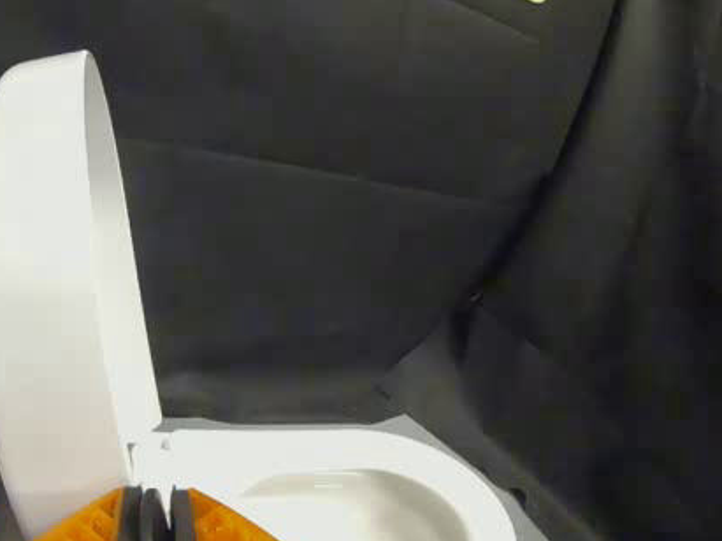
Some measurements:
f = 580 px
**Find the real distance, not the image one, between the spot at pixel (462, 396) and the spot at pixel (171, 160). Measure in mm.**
approximately 909 millimetres

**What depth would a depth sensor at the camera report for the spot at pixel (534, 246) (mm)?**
approximately 1226 millimetres

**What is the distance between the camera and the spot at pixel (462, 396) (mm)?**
approximately 1317 millimetres

